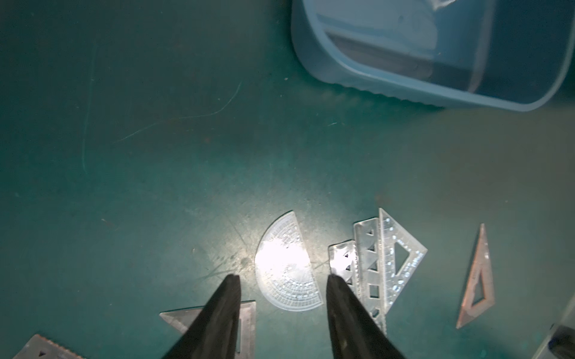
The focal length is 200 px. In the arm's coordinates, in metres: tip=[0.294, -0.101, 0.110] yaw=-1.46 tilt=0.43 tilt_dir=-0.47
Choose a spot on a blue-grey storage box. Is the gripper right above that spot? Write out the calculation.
Blue-grey storage box: at (440, 53)
Where the gripper would land: (258, 219)
Offset right in the image ≈ 0.193 m
Offset up in the image ≈ 0.157 m
Image right, in the arm's axes = (cos(yaw), sin(yaw)) = (cos(-1.46), sin(-1.46)) = (0.111, -0.994)
Image up, in the arm's axes = (-sin(yaw), cos(yaw)) = (0.994, 0.111)
Move = offset right × image right + offset up × image up = 0.193 × (0.111, -0.994) + 0.157 × (0.994, 0.111) = (0.177, -0.174) m
New position = tip + move = (0.294, -0.101) + (0.177, -0.174) = (0.471, -0.275) m
Length of the move = √(0.177² + (-0.174)²) = 0.248 m
Lined up (within 0.02 m)? 0.248 ≥ 0.02, so no
